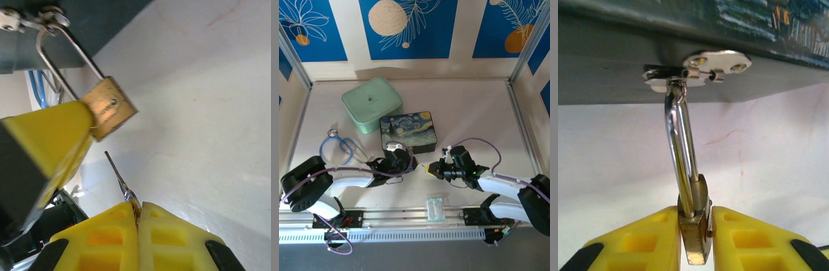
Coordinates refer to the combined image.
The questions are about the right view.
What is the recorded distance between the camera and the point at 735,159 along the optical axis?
17.5 cm

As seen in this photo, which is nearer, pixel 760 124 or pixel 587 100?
pixel 587 100

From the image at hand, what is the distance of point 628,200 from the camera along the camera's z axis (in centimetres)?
12.0

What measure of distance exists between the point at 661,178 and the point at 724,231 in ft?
0.230

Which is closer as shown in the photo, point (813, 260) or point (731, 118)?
point (813, 260)

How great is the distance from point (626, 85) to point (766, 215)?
170 mm

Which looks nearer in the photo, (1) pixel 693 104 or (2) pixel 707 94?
(2) pixel 707 94

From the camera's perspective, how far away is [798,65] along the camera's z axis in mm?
73

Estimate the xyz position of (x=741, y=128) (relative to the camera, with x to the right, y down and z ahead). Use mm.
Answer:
(39, -6, 183)

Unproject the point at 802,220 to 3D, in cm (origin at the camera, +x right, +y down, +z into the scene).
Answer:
(11.4, 8.9, 23.3)

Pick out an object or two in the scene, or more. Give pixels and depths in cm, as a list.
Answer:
- padlock (698, 226): 7.7 cm
- painted box (625, 50): 4.6 cm
- tabletop (597, 158): 11.1 cm

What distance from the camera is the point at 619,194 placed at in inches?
4.60

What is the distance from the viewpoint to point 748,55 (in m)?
0.057

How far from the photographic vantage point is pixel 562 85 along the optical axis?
0.226ft

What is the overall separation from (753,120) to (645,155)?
0.106 m

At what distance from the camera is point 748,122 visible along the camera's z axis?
190 millimetres

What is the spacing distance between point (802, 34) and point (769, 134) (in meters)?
0.140

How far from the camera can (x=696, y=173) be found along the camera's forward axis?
7.6 cm
